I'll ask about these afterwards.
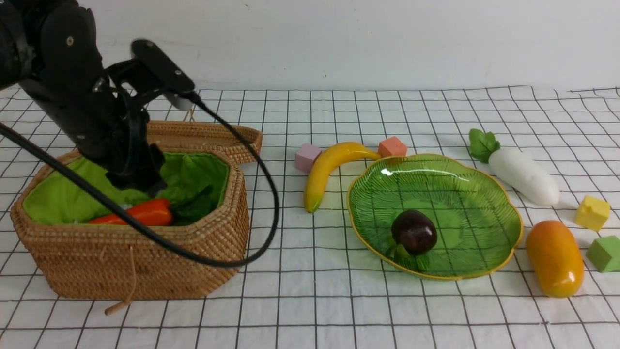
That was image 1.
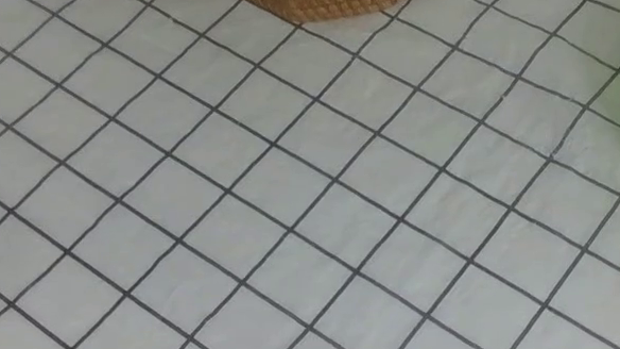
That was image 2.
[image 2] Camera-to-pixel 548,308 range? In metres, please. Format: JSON {"answer_m": 0.489}
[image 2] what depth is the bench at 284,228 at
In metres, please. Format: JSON {"answer_m": 0.550}
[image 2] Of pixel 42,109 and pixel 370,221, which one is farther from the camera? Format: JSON {"answer": "pixel 42,109"}
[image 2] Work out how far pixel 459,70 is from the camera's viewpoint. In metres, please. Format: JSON {"answer_m": 0.591}
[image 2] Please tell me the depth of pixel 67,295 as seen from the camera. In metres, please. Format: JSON {"answer_m": 0.551}
